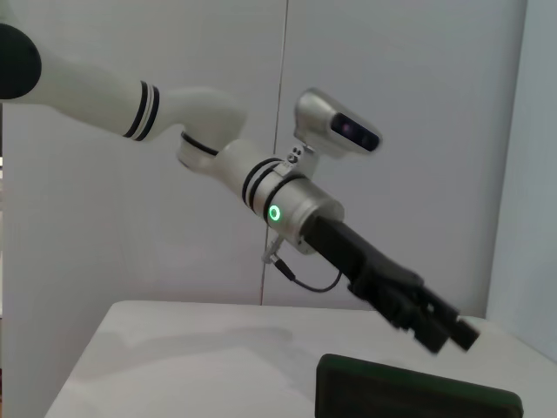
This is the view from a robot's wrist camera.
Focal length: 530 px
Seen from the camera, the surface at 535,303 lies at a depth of 739 millimeters.
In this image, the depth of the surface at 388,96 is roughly 777 millimeters.
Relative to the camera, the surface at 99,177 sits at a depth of 739 millimeters.
